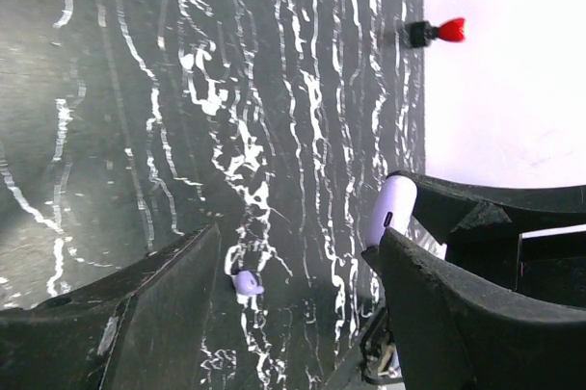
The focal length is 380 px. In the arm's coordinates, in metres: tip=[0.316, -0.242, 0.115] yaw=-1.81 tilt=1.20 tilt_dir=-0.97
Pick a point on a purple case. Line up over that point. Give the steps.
Purple case: pixel (395, 203)
Spot straight below the gripper: (136, 210)
Error right in the image: about 0.070 m
Error up in the image: about 0.004 m
Image right, in the arm's axes = (cos(yaw), sin(yaw)) = (cos(-1.81), sin(-1.81)) = (-0.237, -0.972)
Image up, in the arm's axes = (-sin(yaw), cos(yaw)) = (0.972, -0.237)
Move = error right * image right + error up * image up = 0.070 * (-0.237, -0.972) + 0.004 * (0.972, -0.237) = (-0.013, -0.069) m
Target = tip + move = (0.316, -0.242) + (-0.013, -0.069) = (0.303, -0.311) m
Length of the move = sqrt((-0.013)^2 + (-0.069)^2) = 0.070 m
Lined up already (within 0.02 m)? 0.070 >= 0.02, so no
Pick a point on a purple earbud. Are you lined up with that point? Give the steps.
Purple earbud: pixel (245, 282)
Spot straight below the gripper: (136, 210)
Error right in the image: about 0.078 m
Error up in the image: about -0.062 m
Image right, in the arm's axes = (cos(yaw), sin(yaw)) = (cos(-1.81), sin(-1.81)) = (-0.237, -0.972)
Image up, in the arm's axes = (-sin(yaw), cos(yaw)) = (0.972, -0.237)
Move = error right * image right + error up * image up = 0.078 * (-0.237, -0.972) + (-0.062) * (0.972, -0.237) = (-0.079, -0.061) m
Target = tip + move = (0.316, -0.242) + (-0.079, -0.061) = (0.237, -0.303) m
Length of the move = sqrt((-0.079)^2 + (-0.061)^2) = 0.100 m
Lined up (within 0.02 m)? 0.100 >= 0.02, so no
